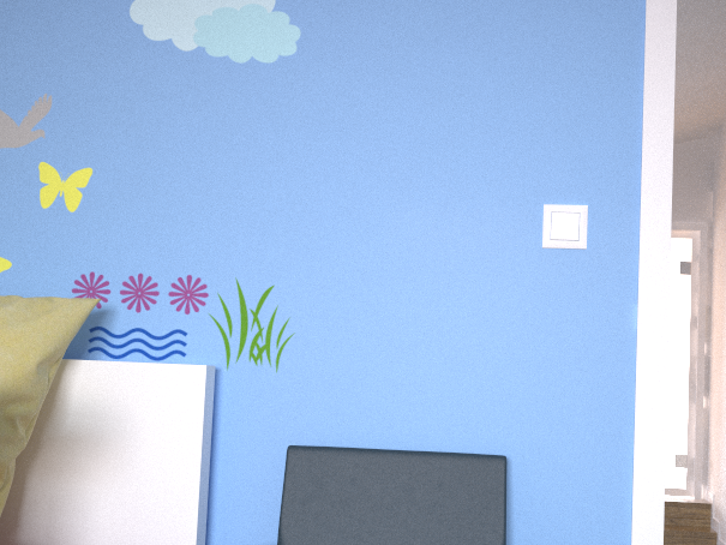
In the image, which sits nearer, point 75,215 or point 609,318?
point 609,318

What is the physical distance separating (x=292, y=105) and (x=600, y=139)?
582 mm

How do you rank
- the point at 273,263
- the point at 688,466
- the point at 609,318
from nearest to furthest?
1. the point at 609,318
2. the point at 273,263
3. the point at 688,466

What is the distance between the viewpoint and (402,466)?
187 cm

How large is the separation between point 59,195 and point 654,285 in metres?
1.14

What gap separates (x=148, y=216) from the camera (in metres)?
2.06

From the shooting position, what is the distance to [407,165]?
1983mm

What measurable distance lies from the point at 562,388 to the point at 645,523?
0.28 metres

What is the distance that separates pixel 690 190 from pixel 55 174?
22.8ft

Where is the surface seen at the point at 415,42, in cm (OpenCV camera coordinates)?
(10, -43, 201)

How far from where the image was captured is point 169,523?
1.90 meters

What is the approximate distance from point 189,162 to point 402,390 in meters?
0.60

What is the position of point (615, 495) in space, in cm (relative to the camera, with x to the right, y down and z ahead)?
(45, 39, 185)

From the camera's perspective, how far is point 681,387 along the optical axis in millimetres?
8148

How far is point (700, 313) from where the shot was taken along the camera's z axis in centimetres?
811

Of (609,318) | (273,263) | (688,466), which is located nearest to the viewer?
(609,318)

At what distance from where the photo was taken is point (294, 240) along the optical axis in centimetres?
201

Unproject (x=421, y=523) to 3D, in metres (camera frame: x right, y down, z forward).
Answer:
(0.10, 0.44, 1.84)

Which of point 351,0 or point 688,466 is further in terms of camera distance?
point 688,466

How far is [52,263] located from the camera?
208 centimetres

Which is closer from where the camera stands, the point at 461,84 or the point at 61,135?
the point at 461,84

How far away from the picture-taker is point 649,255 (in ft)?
6.16

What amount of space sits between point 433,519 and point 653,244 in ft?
2.05
